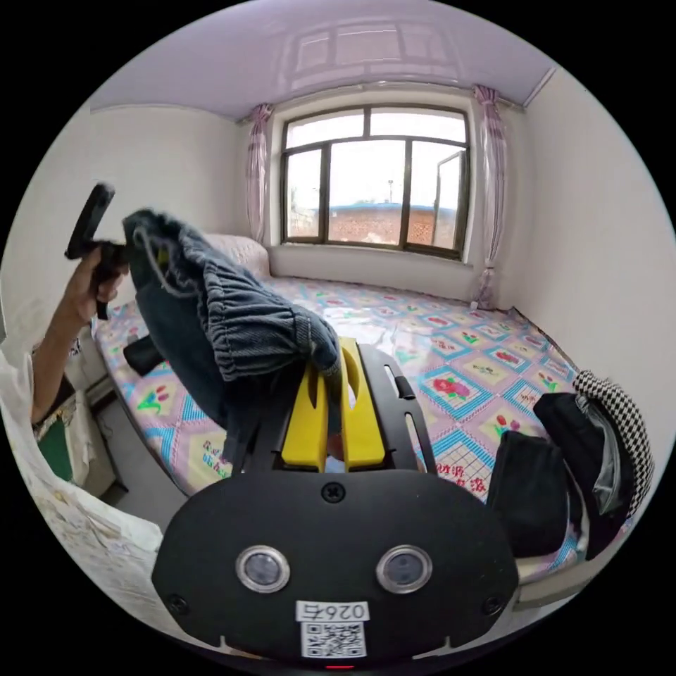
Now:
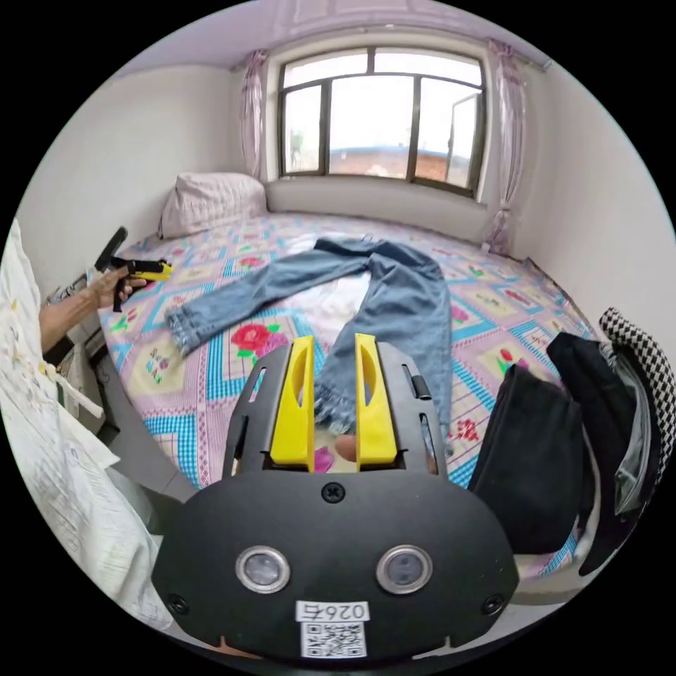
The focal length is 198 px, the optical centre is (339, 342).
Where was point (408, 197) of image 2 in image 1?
[401, 264]
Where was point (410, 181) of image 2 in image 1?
[403, 247]
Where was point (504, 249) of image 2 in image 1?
[491, 304]
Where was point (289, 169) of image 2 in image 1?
[290, 234]
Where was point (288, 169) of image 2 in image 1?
[289, 234]
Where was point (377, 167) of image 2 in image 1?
[372, 235]
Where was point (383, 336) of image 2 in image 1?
hidden
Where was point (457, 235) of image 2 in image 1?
[447, 296]
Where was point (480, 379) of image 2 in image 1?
[482, 446]
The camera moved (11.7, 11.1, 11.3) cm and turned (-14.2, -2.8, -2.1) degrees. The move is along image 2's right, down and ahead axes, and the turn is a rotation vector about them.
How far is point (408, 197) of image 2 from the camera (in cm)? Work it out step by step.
In image 1: (401, 264)
Lens distortion: too large to triangulate
Estimated depth ≈ 134.0 cm
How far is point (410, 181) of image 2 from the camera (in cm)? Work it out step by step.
In image 1: (403, 247)
Lens distortion: too large to triangulate
Estimated depth ≈ 134.9 cm
